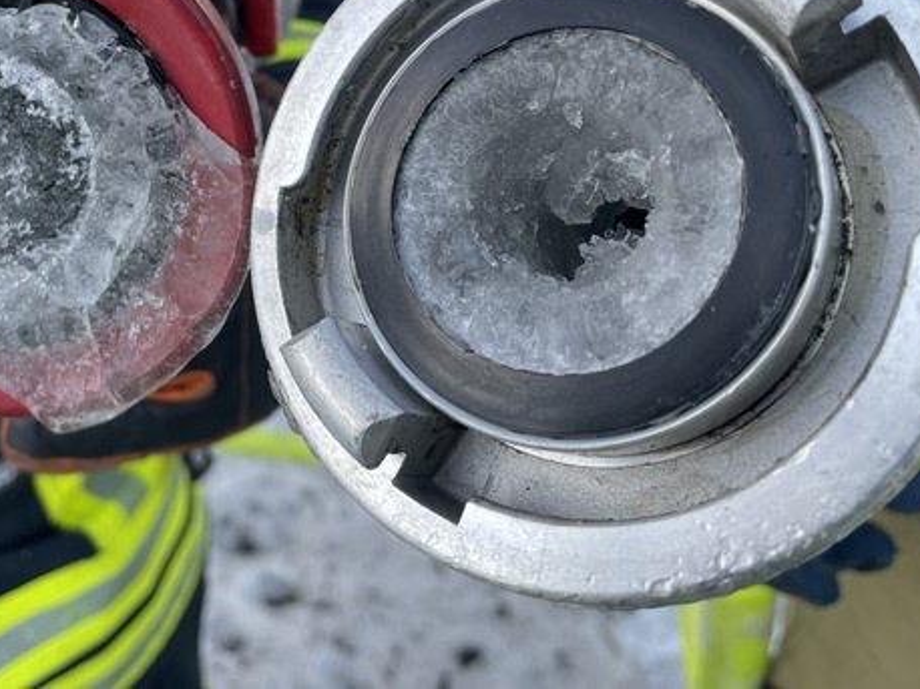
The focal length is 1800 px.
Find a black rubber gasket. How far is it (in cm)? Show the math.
Position in the image: (726, 306)
Edges: (400, 362), (782, 89)
Apparent span = sqrt((782 - 400)^2 + (362 - 89)^2) = 470 px
Physical span: about 6.4 cm
Depth = focal length * physical span / apparent span = 1800 * 6.4 / 470 = 24.5 cm
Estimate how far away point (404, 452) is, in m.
0.261
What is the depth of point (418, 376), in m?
0.255
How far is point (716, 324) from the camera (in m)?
0.238
